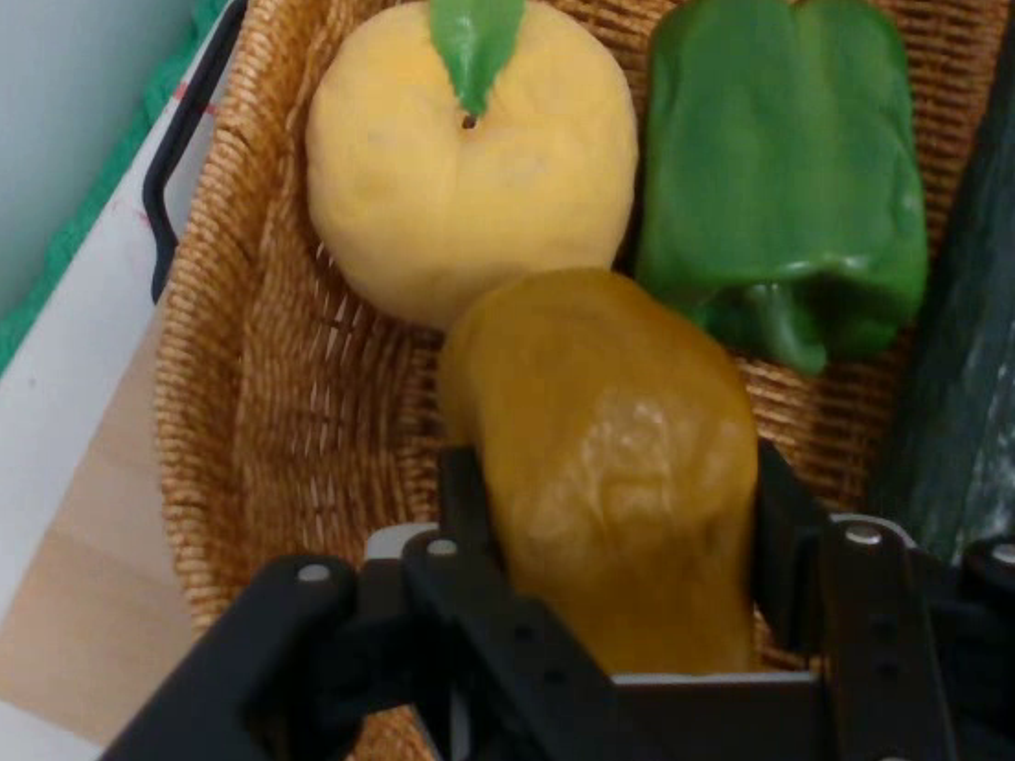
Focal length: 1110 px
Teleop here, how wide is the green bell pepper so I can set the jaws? 2.4 in.
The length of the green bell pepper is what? 3.4 in.
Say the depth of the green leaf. 10.0 in.
